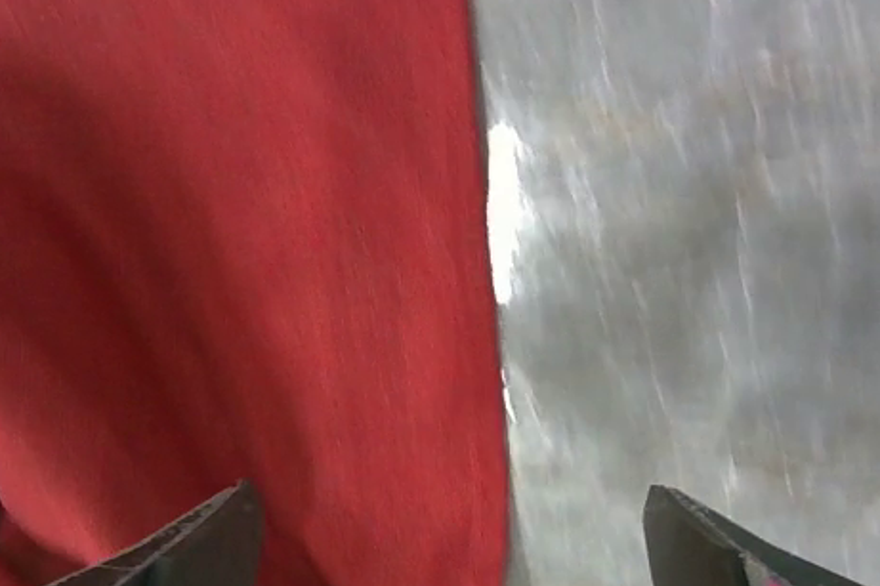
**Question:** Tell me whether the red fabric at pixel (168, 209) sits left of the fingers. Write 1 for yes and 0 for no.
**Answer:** 1

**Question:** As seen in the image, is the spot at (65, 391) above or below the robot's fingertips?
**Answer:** Above.

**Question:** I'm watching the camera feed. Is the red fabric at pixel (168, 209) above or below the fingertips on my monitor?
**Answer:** Above.

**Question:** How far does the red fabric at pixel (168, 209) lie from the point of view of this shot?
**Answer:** 208 millimeters.

